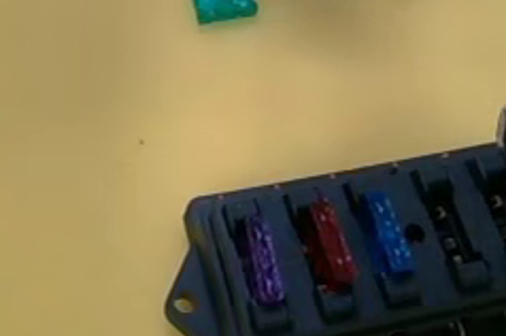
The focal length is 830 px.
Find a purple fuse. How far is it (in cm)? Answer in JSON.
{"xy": [260, 254], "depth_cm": 18.0}
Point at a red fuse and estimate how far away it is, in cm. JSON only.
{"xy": [322, 232], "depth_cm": 18.1}
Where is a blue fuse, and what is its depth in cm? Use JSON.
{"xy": [396, 258], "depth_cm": 17.9}
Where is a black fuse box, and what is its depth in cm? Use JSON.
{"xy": [326, 281], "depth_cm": 17.9}
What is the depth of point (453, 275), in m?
0.181
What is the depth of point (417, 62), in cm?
24.4
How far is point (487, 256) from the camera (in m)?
0.184
